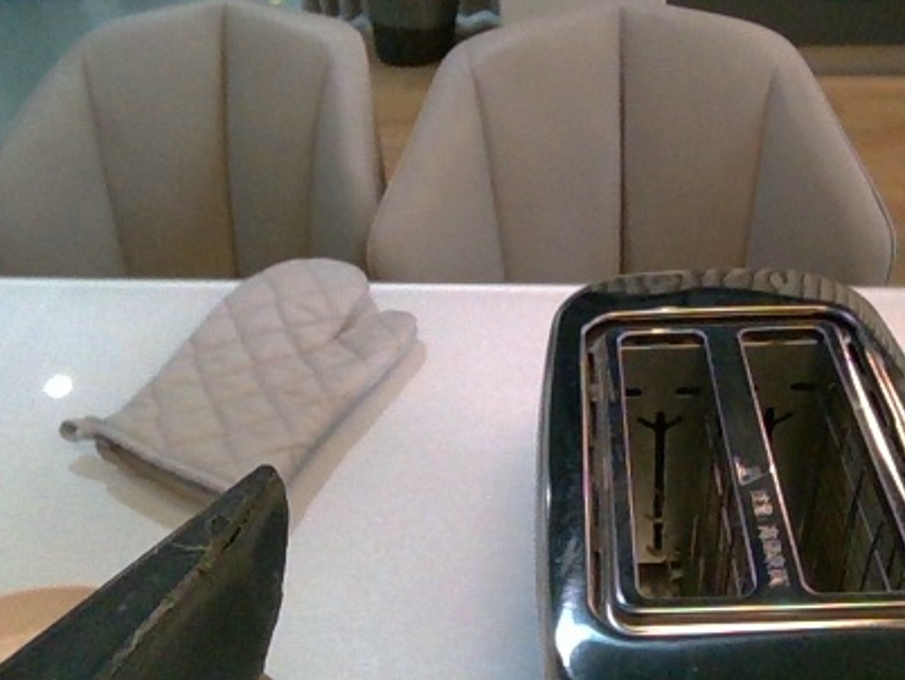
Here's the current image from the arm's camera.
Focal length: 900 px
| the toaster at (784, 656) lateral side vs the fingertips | right |
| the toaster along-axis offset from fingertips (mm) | 96 |
